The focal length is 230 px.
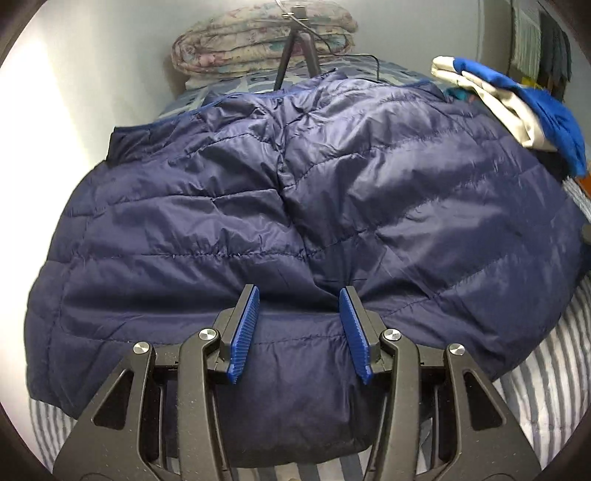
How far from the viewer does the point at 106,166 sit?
8.46 inches

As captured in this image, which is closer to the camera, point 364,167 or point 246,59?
point 364,167

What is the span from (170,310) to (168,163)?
0.141 meters

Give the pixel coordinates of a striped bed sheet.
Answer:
(547, 389)

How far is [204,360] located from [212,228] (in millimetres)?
91

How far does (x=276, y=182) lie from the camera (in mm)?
162

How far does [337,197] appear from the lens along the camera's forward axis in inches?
5.39

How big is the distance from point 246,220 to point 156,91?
752mm

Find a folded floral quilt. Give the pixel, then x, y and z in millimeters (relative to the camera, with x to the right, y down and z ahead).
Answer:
(259, 41), at (-136, -720, 610)

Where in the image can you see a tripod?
[310,54]

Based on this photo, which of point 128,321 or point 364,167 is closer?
point 128,321

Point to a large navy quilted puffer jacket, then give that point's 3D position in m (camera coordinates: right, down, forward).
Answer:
(296, 207), at (0.000, -0.018, 0.145)

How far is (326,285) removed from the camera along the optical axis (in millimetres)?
127

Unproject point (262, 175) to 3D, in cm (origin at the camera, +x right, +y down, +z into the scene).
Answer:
(-2.4, -4.4, 16.1)

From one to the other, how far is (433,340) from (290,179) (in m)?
0.134

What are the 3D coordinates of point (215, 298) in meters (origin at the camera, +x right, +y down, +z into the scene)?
(-0.044, 0.035, 0.118)

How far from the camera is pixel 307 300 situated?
12.3 centimetres

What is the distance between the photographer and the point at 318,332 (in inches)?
4.05

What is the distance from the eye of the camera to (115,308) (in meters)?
0.105

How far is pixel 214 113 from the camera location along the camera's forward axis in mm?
223

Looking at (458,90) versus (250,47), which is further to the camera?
(250,47)
